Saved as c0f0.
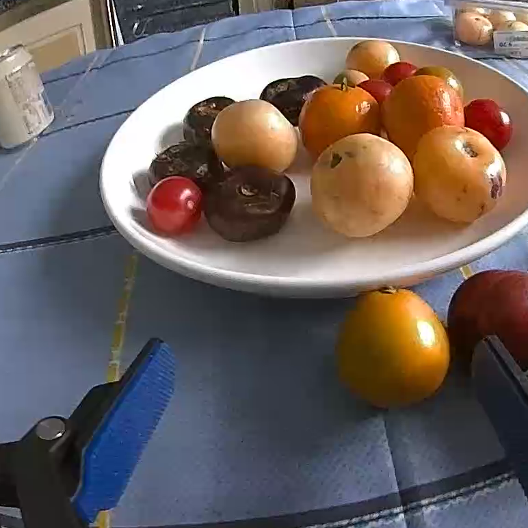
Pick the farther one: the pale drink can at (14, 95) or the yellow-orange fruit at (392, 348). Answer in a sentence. My answer is the pale drink can.
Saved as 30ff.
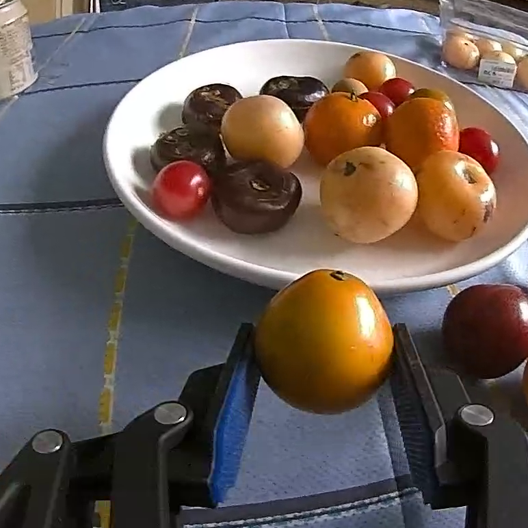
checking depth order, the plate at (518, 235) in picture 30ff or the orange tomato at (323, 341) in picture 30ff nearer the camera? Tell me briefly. The orange tomato, it seems.
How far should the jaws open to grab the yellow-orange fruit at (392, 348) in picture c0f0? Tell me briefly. Approximately 3.6 cm.
